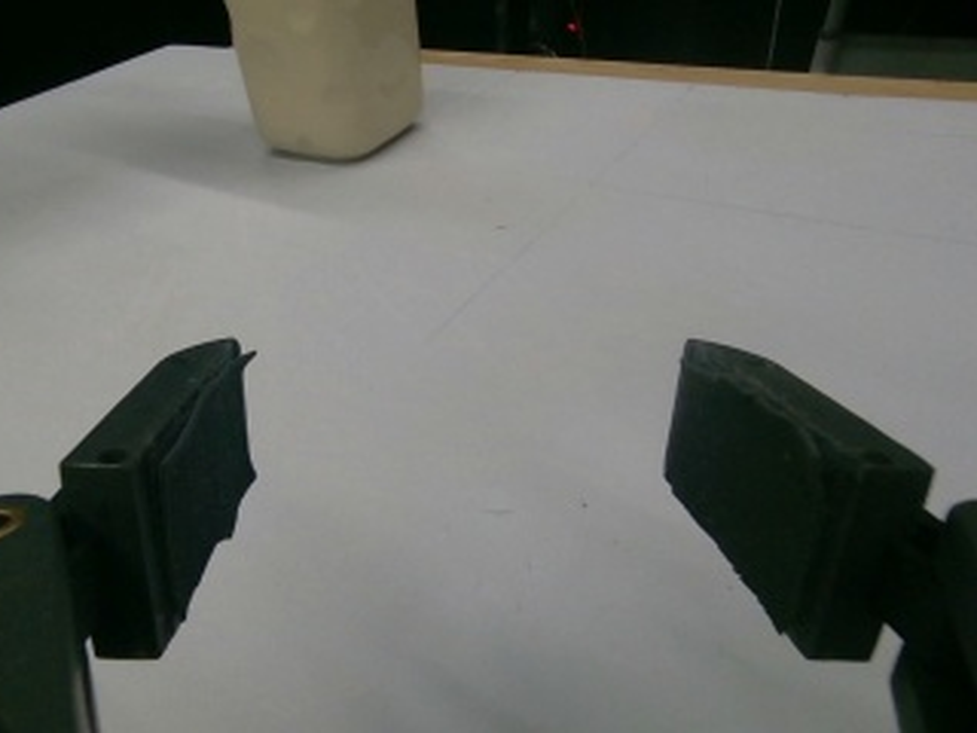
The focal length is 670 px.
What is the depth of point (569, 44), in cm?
180.0
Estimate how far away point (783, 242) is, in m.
0.251
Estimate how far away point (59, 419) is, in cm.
22.2
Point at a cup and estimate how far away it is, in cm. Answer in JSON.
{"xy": [331, 74], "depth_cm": 32.7}
